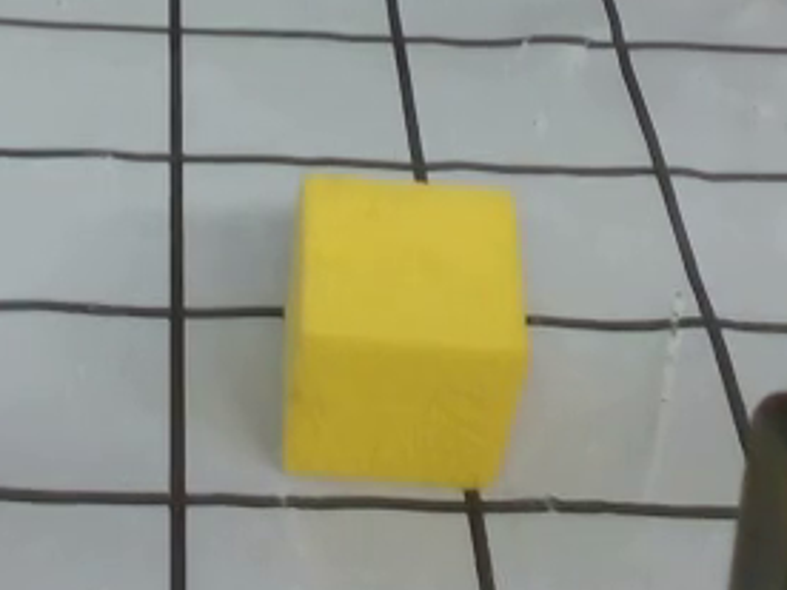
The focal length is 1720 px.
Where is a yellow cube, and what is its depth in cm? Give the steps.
Location: (406, 346)
Edges: (396, 479), (418, 186)
Size in pixels = √((418 − 396)² + (479 − 186)²) = 294 px
True size ≈ 4.9 cm
Distance = focal length × true size / size in pixels = 1720 × 4.9 / 294 = 28.7 cm
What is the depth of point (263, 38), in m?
0.38
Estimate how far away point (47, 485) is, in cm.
28.6
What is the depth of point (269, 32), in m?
0.38
